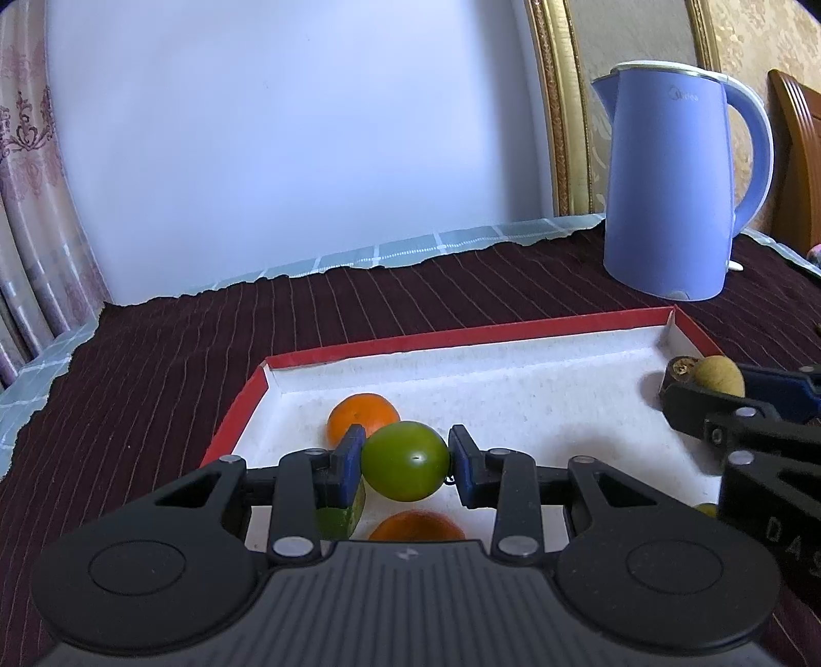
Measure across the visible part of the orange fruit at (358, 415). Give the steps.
Actual span ≈ 4.0 cm
Edge pixels: (326, 425), (393, 406)
Apparent span = √((393 - 326)² + (425 - 406)²) = 70 px
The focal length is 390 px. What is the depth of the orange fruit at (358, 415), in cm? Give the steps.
Distance = focal length × actual span / apparent span = 390 × 4.0 / 70 = 22.3 cm
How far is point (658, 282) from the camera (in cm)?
32.0
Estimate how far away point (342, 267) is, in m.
0.481
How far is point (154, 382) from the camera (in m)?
0.342
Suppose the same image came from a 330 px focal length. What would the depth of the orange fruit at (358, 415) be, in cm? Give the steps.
Distance = focal length × actual span / apparent span = 330 × 4.0 / 70 = 18.9 cm
